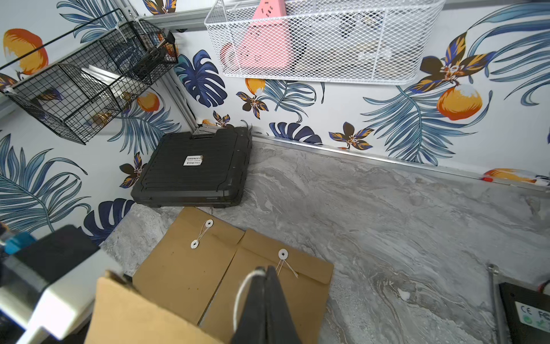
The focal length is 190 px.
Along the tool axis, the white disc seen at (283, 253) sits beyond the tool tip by 28.5 cm.
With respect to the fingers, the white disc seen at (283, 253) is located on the right.
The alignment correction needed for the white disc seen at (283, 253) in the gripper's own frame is 4.1 cm to the right and 31.2 cm down.
